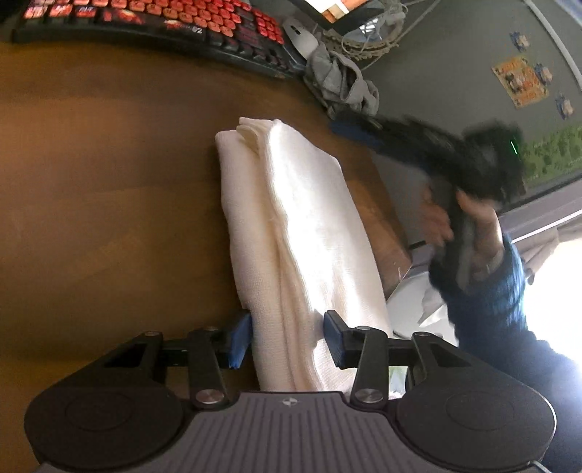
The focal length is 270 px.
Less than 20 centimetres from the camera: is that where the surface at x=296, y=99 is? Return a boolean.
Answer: False
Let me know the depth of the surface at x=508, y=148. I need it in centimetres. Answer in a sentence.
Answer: I'd estimate 19.1 centimetres.
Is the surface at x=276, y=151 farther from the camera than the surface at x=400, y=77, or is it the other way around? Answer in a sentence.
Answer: The surface at x=400, y=77 is further away.
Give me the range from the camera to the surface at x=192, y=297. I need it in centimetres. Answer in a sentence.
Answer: The camera is 14.6 centimetres from the surface at x=192, y=297.
